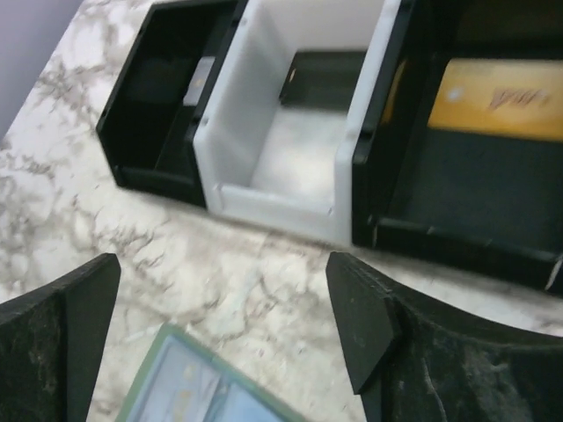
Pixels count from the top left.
Input: Distance, please: fingertips to the thin credit card at x=519, y=98.
Output: About 23.9 cm.
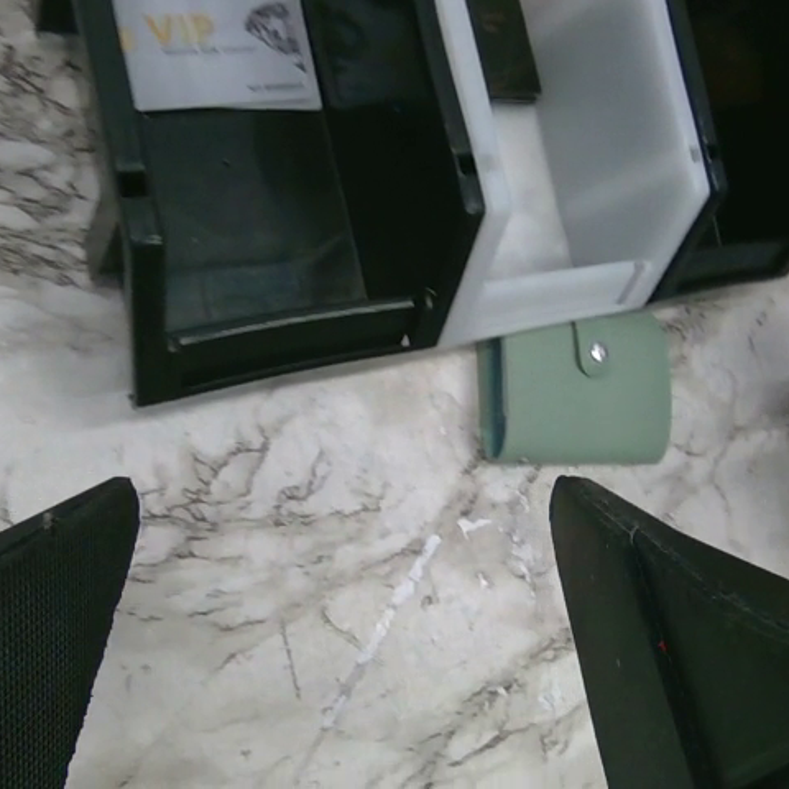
Input: Distance, please: fingertips to the sage-green card holder at x=577, y=377.
Output: About 21.5 cm.
